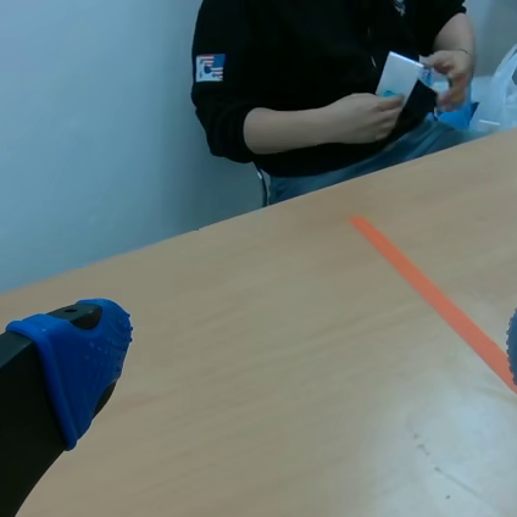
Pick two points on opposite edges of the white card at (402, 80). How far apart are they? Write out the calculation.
Real size ≈ 6.0 cm
Opposite edges: (382, 72), (414, 85)
Apparent size = √((414 − 382)² + (85 − 72)²) = 35 px
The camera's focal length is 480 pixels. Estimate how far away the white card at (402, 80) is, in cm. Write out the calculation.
Distance from the camera = focal length × real size ÷ apparent size = 480 × 6.0 ÷ 35 = 82.3 cm
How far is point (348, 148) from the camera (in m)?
0.939
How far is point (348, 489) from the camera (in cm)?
33.0
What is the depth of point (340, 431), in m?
0.366
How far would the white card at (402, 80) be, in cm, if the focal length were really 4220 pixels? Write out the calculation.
Distance from the camera = focal length × real size ÷ apparent size = 4220 × 6.0 ÷ 35 = 723.4 cm
